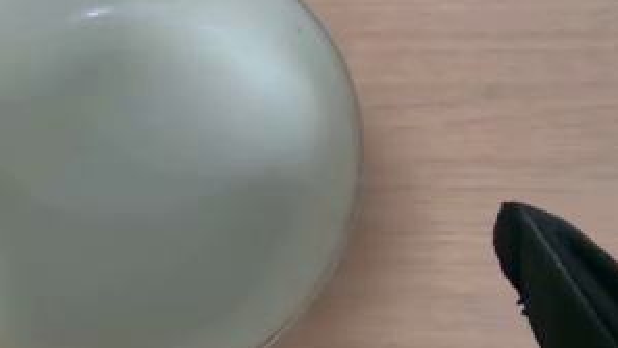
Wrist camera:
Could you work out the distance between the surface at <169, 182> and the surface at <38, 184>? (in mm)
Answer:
Estimated: 44 mm.
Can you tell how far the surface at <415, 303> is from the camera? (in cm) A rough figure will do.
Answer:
The surface at <415, 303> sits about 20 cm away.
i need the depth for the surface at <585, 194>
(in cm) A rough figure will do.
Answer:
It's about 21 cm away.
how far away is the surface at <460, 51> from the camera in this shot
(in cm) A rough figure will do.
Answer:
Close to 23 cm.
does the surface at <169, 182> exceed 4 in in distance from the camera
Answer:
yes
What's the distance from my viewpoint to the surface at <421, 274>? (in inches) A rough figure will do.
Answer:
Roughly 8 in.
